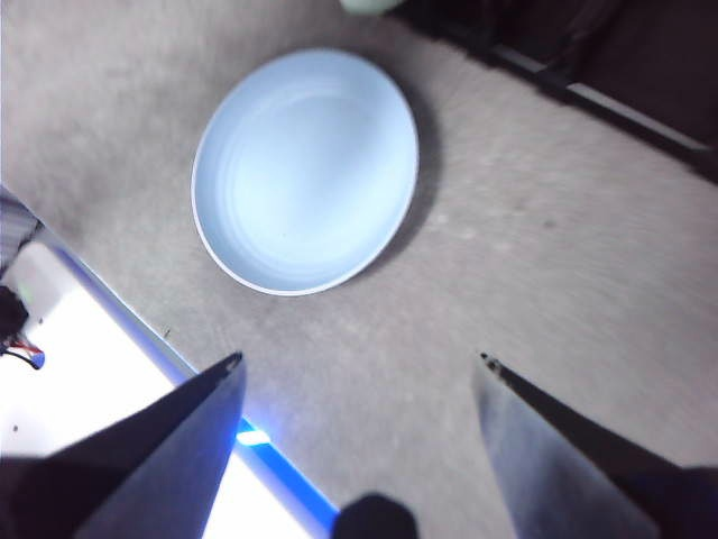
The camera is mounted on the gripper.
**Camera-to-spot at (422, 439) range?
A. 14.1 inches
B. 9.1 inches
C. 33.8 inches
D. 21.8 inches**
A.

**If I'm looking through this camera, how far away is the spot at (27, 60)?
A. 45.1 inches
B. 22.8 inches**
B.

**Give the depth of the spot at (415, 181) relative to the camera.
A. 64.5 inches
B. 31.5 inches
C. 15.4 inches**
C.

